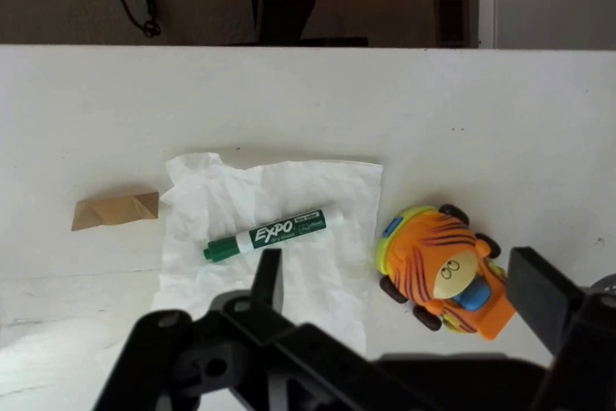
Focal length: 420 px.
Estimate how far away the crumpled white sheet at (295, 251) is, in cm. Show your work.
Physical span ≈ 18.1 cm
Edges: (163, 240), (372, 258)
Apparent span = √((372 − 163)² + (258 − 240)²) = 210 px
Distance = focal length × physical span ÷ apparent span = 420 × 18.1 ÷ 210 = 36.2 cm
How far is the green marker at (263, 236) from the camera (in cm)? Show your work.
Physical span ≈ 11.8 cm
Edges: (204, 254), (341, 213)
Apparent span = √((341 − 204)² + (254 − 213)²) = 143 px
Distance = focal length × physical span ÷ apparent span = 420 × 11.8 ÷ 143 = 34.7 cm
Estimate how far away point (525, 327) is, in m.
0.42
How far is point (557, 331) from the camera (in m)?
0.13
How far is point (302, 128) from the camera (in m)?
0.36
